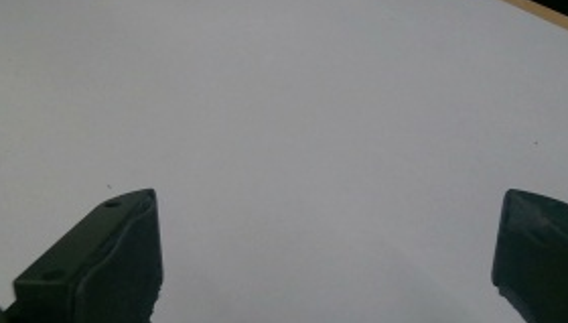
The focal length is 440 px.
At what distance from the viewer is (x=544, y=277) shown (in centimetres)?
7.9

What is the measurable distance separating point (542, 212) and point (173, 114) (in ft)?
0.568

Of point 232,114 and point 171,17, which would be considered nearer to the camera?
point 232,114

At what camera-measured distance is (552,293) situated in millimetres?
78

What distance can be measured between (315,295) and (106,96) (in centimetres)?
14.6

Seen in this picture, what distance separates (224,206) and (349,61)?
0.144 metres

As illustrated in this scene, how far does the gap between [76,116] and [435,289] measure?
173 mm

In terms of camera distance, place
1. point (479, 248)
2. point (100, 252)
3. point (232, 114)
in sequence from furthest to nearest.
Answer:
point (232, 114), point (479, 248), point (100, 252)

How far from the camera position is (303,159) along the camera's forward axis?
203mm

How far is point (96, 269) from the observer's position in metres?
0.067

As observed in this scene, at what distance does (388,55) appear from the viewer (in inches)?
11.40

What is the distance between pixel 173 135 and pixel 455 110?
0.155 meters

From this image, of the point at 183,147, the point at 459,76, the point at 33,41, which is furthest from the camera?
the point at 459,76

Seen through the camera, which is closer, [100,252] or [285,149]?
[100,252]

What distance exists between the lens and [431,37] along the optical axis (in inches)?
12.53

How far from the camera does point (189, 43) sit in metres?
0.272

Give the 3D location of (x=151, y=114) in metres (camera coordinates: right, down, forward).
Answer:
(-0.064, -0.022, 0.215)

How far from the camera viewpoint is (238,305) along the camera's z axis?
0.472 feet

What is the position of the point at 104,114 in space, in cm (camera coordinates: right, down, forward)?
(-8.5, -2.2, 21.1)

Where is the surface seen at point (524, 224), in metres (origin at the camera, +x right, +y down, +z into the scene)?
(0.048, 0.012, 0.086)

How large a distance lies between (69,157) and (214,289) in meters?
0.089

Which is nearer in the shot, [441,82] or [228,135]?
[228,135]

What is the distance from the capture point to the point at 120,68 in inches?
9.56
